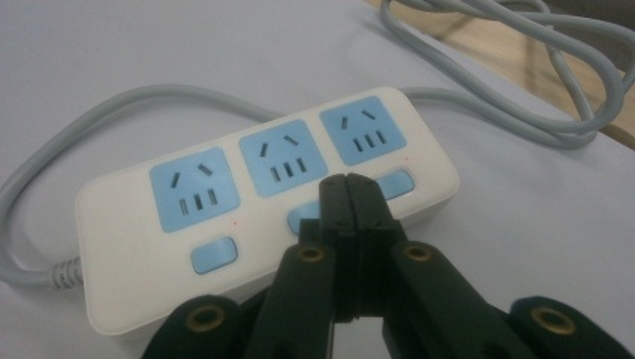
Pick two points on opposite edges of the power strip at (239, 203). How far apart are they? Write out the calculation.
True span ≈ 16.7 cm
Endpoints: (81, 268), (426, 127)
Apparent span = sqrt((426 - 81)^2 + (268 - 127)^2) = 373 px
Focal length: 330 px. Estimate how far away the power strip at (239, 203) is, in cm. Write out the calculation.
Depth = focal length * true span / apparent span = 330 * 16.7 / 373 = 14.8 cm
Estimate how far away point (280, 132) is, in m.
0.161
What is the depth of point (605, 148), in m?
0.202
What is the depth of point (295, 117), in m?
0.167
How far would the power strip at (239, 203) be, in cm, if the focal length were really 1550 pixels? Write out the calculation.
Depth = focal length * true span / apparent span = 1550 * 16.7 / 373 = 69.4 cm
